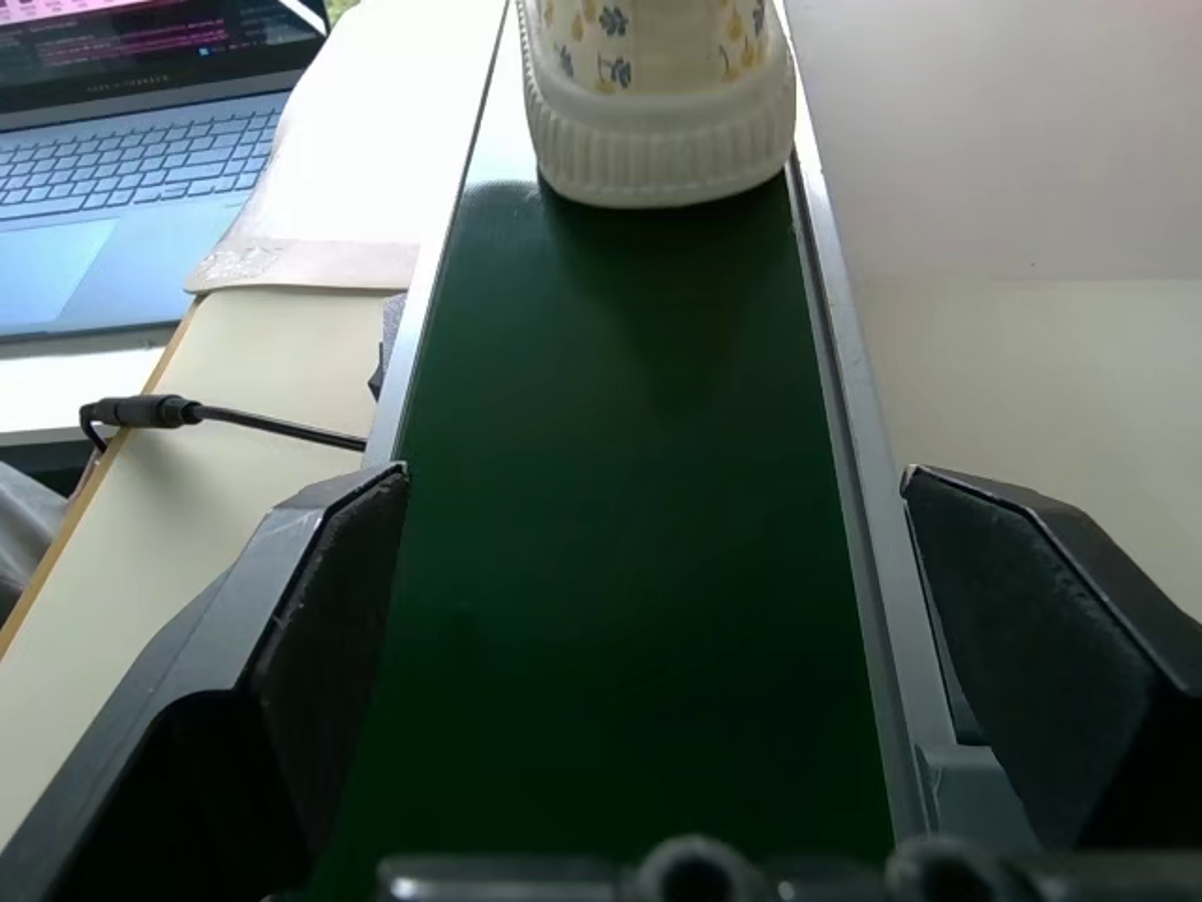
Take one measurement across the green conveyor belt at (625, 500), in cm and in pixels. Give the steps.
Actual span ≈ 7.7 cm
Opposite edges: (401, 455), (843, 544)
Span in pixels = sqrt((843 - 401)^2 + (544 - 455)^2) = 451 px
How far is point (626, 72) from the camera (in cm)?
15.0
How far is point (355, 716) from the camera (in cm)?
7.7
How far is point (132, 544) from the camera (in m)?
0.198
